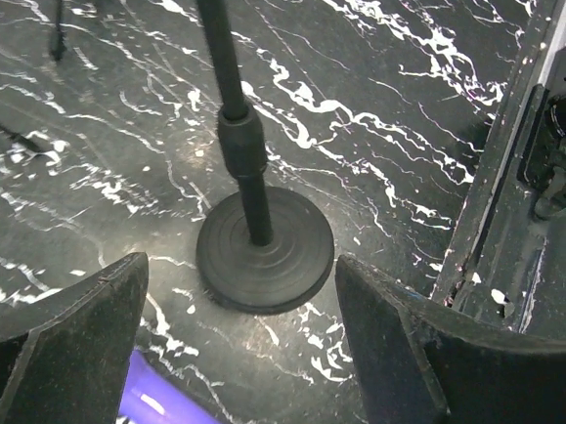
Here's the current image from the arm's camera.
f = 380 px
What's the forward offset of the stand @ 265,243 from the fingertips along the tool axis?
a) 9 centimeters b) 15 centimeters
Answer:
a
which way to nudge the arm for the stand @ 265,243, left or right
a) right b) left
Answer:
a
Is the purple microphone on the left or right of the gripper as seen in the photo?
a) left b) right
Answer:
a
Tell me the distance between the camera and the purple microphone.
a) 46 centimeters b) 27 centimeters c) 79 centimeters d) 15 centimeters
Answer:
b
